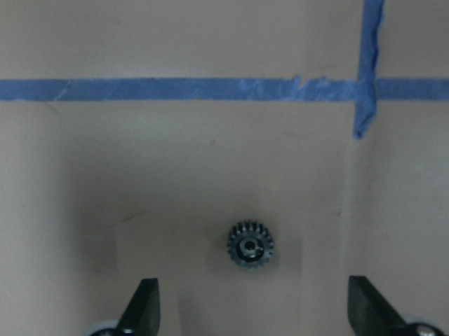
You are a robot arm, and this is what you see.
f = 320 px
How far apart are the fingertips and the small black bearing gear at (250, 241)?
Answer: Distance is 0.9 in.
